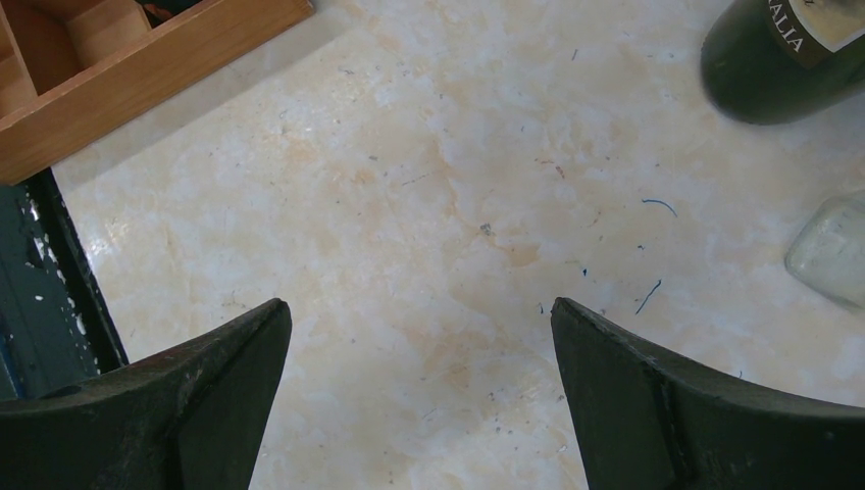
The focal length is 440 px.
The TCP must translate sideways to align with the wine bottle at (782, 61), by 6 in right.
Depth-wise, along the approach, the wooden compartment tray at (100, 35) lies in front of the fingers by 9 in.
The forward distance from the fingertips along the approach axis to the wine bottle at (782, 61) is 4 in.
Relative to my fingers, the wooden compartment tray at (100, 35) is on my left.
